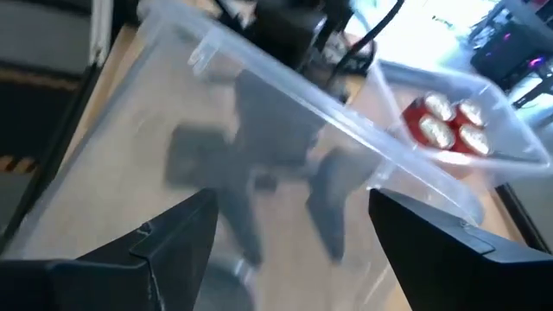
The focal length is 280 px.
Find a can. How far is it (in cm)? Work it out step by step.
Pixel: (430, 130)
Opposite edges: (412, 122), (454, 144)
Size in the image = √((454 - 412)² + (144 - 122)²) = 47 px
Actual size ≈ 5.3 cm
Depth = focal length · actual size / size in the image = 280 · 5.3 / 47 = 31.6 cm
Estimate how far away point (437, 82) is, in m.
0.450
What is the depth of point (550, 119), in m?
2.578
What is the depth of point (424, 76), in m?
0.440
